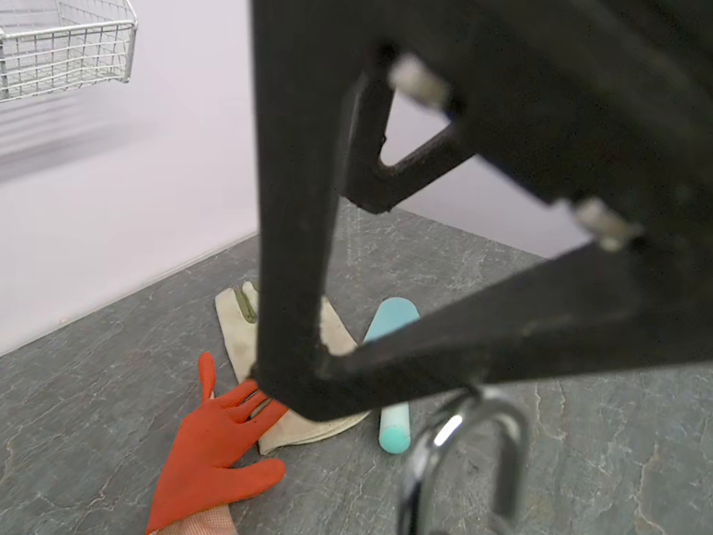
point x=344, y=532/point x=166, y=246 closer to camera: point x=344, y=532
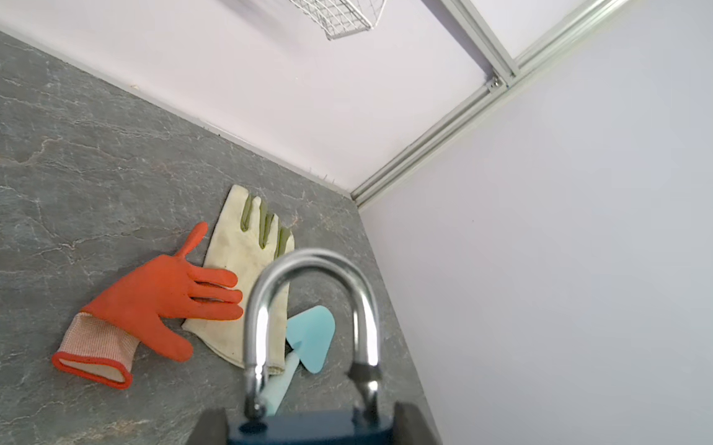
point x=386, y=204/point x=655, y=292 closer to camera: point x=655, y=292
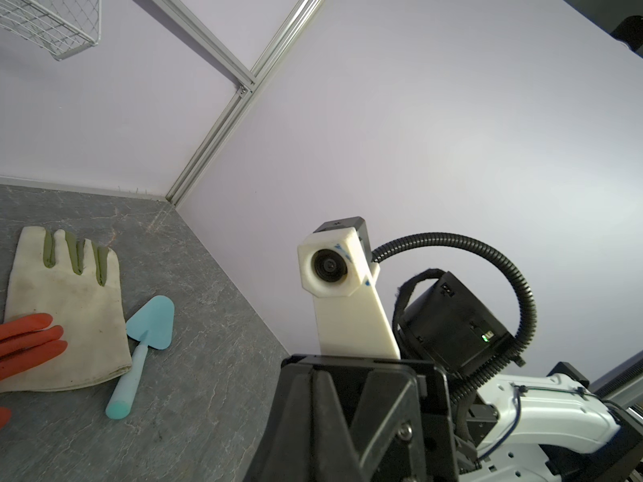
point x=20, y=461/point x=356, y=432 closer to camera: point x=356, y=432
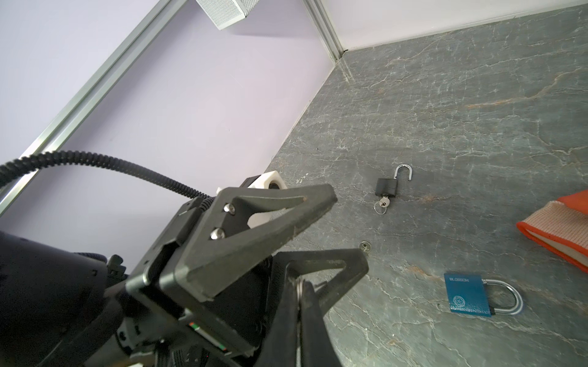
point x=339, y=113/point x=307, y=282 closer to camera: point x=307, y=282
